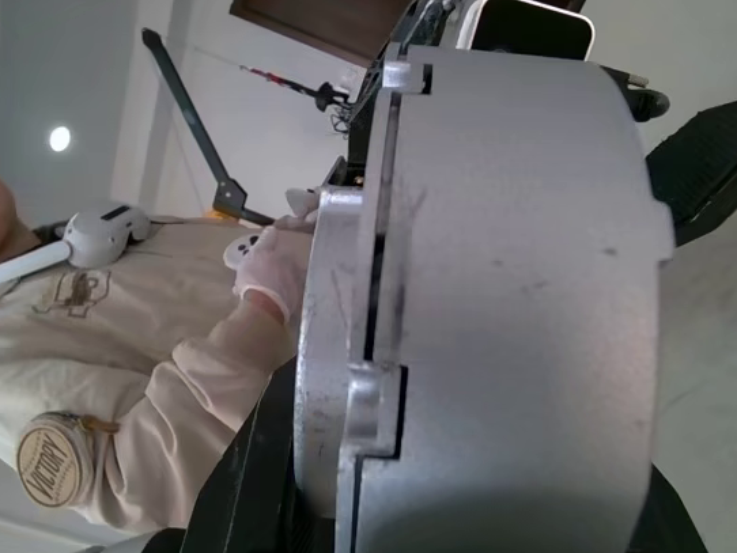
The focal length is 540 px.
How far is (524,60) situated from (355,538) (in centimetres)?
6.3

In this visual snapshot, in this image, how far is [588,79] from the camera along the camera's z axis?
0.069 metres

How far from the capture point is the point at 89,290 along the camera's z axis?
677mm

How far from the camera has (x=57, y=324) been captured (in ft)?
2.073

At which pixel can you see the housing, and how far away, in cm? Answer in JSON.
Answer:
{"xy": [505, 310], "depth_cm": 5.7}

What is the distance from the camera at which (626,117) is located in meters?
0.065

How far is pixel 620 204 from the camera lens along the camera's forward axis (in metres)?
0.059

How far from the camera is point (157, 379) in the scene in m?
0.544

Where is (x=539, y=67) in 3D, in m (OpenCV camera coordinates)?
(0.022, -0.028, 0.071)

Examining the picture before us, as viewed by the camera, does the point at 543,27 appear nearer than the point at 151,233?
Yes

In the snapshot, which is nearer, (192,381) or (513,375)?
(513,375)

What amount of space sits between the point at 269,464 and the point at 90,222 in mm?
752

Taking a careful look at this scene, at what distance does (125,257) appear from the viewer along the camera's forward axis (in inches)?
29.02

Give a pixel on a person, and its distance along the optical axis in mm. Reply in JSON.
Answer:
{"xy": [98, 366], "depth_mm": 585}

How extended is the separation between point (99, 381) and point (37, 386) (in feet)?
0.208

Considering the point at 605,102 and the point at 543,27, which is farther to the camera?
the point at 543,27

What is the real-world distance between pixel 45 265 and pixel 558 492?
2.548 feet

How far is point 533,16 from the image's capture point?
0.563ft

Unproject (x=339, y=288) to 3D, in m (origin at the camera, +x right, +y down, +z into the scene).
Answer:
(-0.003, 0.001, 0.063)
